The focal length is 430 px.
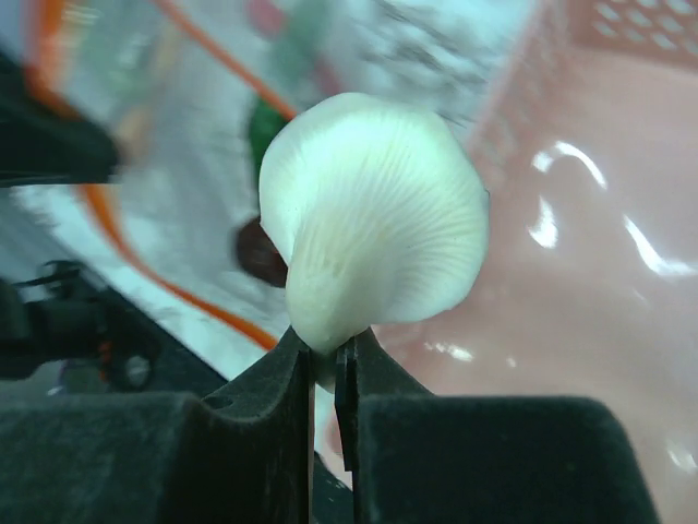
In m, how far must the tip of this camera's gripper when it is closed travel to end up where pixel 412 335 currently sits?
0.148

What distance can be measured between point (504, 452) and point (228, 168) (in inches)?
15.33

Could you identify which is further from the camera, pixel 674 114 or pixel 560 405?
pixel 674 114

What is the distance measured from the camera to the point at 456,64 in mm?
294

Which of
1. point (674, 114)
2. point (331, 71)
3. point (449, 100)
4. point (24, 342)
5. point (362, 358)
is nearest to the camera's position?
point (362, 358)

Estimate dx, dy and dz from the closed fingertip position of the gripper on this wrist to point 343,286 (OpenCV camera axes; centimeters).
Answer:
(0.5, -1.3, -4.6)

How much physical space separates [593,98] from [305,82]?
21.3 centimetres

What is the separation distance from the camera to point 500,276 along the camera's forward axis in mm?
274

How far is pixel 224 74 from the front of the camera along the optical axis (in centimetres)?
39.3

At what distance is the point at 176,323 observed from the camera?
0.413m

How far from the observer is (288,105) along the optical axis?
0.357m

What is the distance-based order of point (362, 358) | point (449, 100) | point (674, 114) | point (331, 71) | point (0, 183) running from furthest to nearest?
point (331, 71) → point (449, 100) → point (674, 114) → point (0, 183) → point (362, 358)

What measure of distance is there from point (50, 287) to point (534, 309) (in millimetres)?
514

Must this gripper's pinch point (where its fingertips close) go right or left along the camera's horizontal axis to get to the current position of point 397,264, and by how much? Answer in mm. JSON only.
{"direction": "right", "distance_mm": 18}

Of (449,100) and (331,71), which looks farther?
(331,71)

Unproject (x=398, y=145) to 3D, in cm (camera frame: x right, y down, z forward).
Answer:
(1.1, -2.7, 9.8)

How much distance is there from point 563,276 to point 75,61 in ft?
1.883

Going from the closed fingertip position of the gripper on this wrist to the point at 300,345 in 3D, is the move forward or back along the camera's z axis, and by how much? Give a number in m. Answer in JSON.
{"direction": "back", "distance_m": 0.043}

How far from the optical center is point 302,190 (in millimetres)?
111

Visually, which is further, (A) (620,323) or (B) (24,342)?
(B) (24,342)

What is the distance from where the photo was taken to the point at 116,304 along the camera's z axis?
0.454 m

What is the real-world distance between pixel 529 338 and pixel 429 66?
0.198 m

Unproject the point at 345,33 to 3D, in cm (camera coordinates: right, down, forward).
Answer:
(-0.5, -18.1, 33.6)

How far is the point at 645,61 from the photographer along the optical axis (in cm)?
24.1

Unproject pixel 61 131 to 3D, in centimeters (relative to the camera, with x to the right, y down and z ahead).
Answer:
(-9.8, -4.5, 14.4)

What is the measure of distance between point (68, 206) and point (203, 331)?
0.261 meters

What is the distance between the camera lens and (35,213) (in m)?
0.536
